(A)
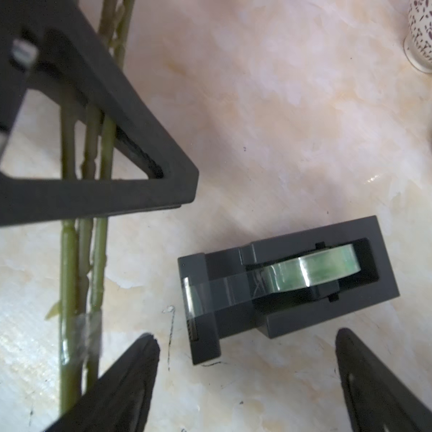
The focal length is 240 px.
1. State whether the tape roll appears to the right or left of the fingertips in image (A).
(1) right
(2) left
1
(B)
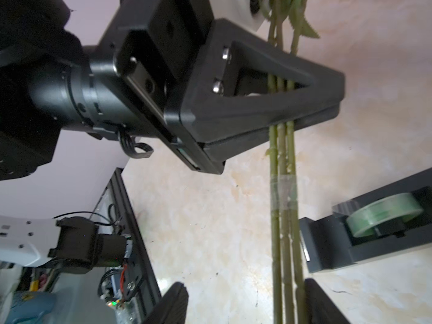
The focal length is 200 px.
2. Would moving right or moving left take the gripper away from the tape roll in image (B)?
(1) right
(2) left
2
